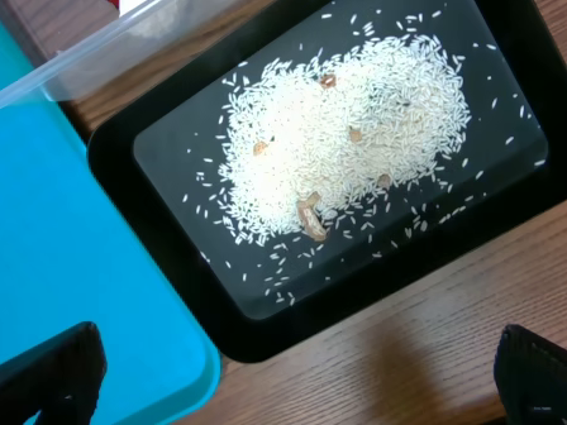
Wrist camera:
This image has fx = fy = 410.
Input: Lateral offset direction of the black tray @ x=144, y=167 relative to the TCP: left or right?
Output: left
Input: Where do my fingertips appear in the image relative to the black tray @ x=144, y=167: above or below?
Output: below
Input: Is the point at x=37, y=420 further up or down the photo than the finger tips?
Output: down
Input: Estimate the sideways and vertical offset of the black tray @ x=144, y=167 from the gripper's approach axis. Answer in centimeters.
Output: 11.2 centimetres left, then 3.4 centimetres down
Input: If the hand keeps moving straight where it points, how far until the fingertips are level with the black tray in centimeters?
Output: approximately 20.6 centimetres
